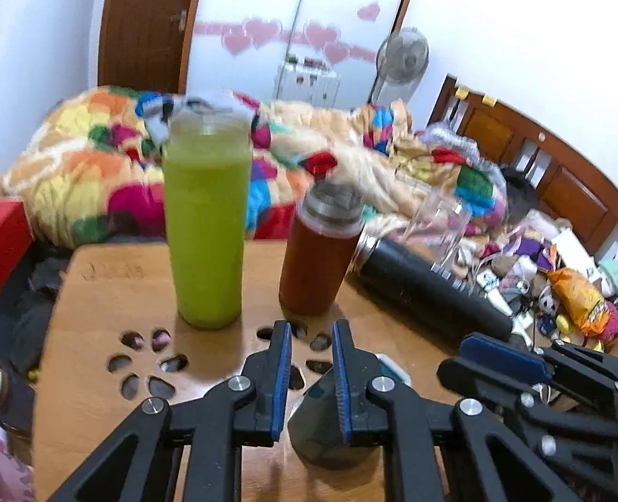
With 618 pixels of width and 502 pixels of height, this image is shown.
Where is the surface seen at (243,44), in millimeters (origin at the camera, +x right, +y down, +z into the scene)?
(-471, -1480, 1617)

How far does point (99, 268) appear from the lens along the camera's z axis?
26.8 cm

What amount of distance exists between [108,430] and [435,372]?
0.31 metres

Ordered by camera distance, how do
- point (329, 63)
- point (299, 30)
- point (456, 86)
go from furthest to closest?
point (329, 63), point (299, 30), point (456, 86)

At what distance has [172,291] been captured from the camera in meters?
0.27

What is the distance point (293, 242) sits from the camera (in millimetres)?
245

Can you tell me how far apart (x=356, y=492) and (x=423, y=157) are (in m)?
0.88

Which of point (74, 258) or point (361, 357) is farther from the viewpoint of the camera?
point (74, 258)

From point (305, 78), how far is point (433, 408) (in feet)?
5.95

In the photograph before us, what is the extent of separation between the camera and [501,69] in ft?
3.40

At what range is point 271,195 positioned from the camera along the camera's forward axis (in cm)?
54.1

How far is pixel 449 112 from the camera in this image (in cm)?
142.9

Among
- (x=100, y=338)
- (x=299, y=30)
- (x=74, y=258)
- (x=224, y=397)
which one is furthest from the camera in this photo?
(x=299, y=30)

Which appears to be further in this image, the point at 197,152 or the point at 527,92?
the point at 527,92

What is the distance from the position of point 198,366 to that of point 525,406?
0.773 ft

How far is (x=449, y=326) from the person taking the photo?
0.905 feet

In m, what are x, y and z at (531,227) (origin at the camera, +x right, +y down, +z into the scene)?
(0.852, -0.098, 0.854)

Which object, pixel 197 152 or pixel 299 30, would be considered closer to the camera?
pixel 197 152

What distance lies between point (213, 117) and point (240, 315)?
0.611ft

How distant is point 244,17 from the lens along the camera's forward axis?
1471 mm

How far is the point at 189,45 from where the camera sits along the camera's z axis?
1491 millimetres

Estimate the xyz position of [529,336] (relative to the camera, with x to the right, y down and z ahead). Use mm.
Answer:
(548, 210, 533)

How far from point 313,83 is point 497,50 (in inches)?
44.62
